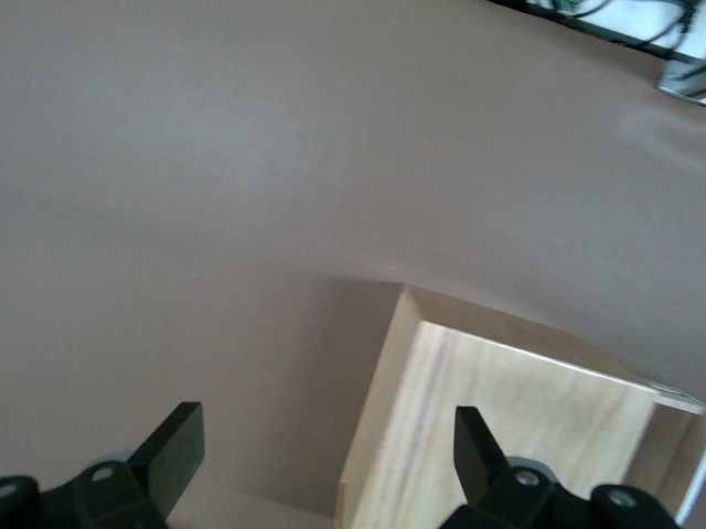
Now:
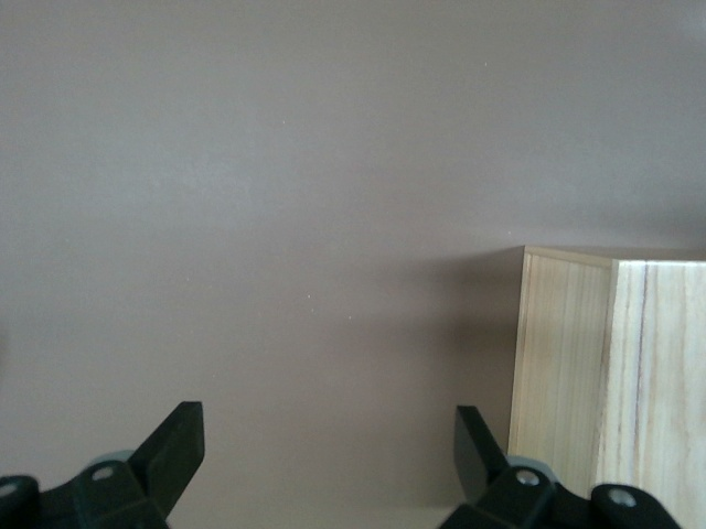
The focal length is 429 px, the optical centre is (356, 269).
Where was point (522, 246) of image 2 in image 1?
[401, 284]
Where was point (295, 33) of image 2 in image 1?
[239, 31]
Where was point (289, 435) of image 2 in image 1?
[150, 395]
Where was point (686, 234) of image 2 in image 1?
[563, 314]
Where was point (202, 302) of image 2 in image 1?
[100, 254]
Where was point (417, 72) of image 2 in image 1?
[343, 95]
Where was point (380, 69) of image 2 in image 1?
[309, 85]
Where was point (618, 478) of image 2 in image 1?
[377, 514]
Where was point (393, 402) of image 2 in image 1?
[249, 392]
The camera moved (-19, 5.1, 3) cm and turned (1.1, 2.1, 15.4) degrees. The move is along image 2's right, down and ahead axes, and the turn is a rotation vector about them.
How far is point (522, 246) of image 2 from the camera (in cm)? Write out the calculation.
In image 1: (401, 284)
Lens distortion: small
Without the rotation = (401, 284) rotated by (-1.1, -2.1, -15.4) degrees = (389, 282)
Parallax in x = 389 - 522 = -133 px
Pixels from centre = 389 - 356 = 33 px
Depth = (focal length * move right - pixels from centre * move ahead) / parallax = (429 * (-19) - 33 * 3) / (-133) = (-8151 - 99) / (-133) = -8250 / (-133) = 62.0 cm
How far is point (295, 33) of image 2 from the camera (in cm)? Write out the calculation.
In image 1: (239, 31)
Lens distortion: small
Without the rotation = (239, 31) rotated by (-1.1, -2.1, -15.4) degrees = (165, 80)
Parallax in x = 165 - 295 = -130 px
Pixels from centre = 165 - 356 = -191 px
Depth = (focal length * move right - pixels from centre * move ahead) / parallax = (429 * (-19) - (-191) * 3) / (-130) = (-8151 - (-573)) / (-130) = -7578 / (-130) = 58.3 cm
